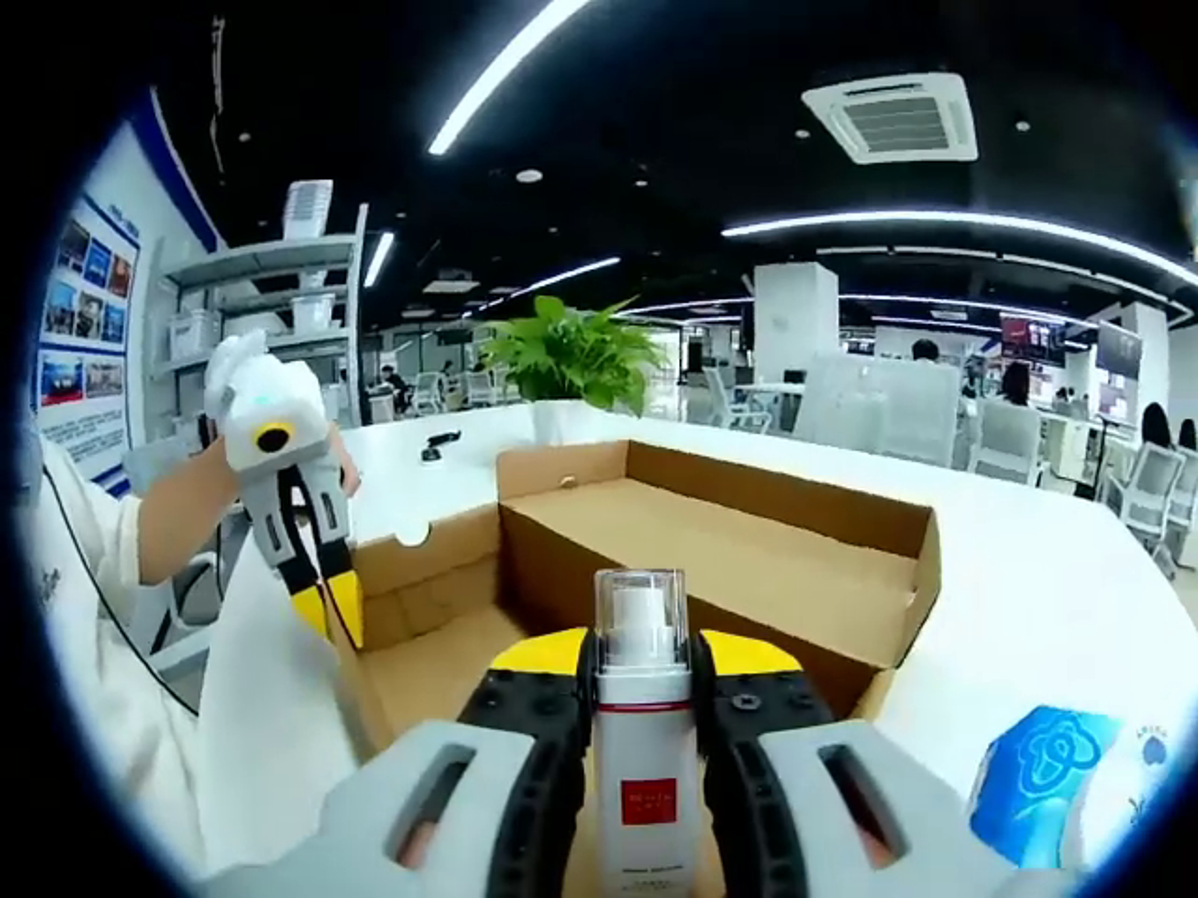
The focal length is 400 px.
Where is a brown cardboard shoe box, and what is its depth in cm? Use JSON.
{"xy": [817, 569], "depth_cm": 21.2}
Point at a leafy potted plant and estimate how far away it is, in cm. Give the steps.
Pixel: (564, 356)
Edge pixels: (521, 395), (635, 327)
Size in the image = √((635 − 521)² + (395 − 327)²) = 133 px
Real size ≈ 25.9 cm
Depth = focal length × real size / size in the image = 400 × 25.9 / 133 = 77.9 cm
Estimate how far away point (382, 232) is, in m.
3.07
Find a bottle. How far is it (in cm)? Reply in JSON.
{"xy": [646, 753], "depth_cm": 8.1}
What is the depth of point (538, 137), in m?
2.13
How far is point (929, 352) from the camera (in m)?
2.02
